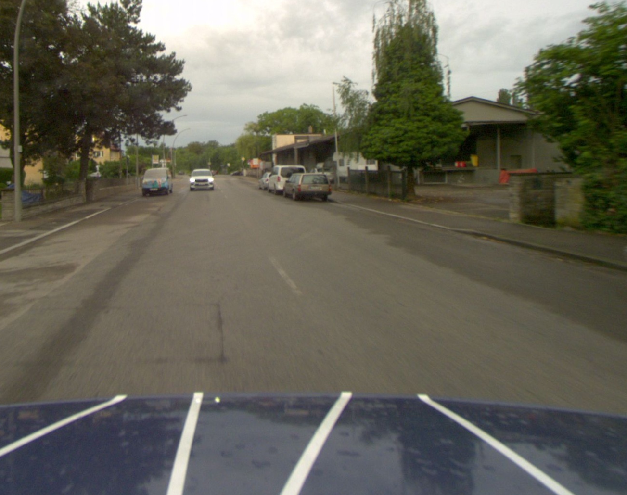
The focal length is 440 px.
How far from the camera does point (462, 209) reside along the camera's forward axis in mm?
18030

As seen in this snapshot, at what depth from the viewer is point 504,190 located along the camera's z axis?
30.8 meters

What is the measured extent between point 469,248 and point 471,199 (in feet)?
41.7

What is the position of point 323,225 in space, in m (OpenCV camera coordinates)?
(0.15, -0.67, 13.71)

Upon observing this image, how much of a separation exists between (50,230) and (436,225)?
11.4 m

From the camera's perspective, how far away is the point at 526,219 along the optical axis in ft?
44.8

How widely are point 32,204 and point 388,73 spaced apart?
16.0 metres

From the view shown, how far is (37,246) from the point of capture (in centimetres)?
949

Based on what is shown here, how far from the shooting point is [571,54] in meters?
12.3

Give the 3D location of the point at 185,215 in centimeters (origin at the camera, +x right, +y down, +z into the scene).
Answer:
(-478, -111, 1557)

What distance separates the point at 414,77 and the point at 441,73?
3.62 feet

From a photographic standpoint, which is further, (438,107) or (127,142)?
(127,142)

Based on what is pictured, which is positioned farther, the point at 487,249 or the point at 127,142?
the point at 127,142

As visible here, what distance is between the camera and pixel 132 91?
67.1ft

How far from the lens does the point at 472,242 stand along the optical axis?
11383 mm

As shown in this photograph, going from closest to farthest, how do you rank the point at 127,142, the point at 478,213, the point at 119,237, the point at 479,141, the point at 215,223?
the point at 119,237, the point at 215,223, the point at 478,213, the point at 127,142, the point at 479,141

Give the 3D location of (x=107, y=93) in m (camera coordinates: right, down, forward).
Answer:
(-8.11, -5.98, 15.37)

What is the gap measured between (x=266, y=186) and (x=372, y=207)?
15482 millimetres

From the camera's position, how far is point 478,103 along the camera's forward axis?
37.6m

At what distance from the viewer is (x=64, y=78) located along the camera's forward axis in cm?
1436

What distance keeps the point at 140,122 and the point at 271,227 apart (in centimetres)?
1578

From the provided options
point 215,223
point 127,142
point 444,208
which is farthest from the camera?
point 127,142

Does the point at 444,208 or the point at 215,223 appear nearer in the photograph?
the point at 215,223
